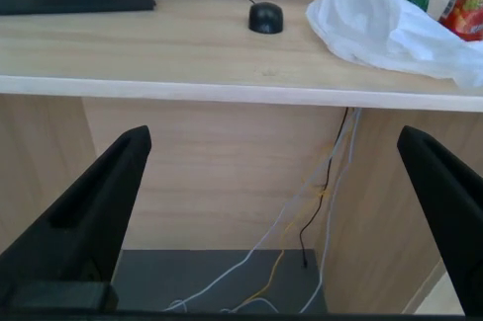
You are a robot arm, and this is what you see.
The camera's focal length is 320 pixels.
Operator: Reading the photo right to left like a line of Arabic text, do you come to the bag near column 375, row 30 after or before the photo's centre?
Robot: before
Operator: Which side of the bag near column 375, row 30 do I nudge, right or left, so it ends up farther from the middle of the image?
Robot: left
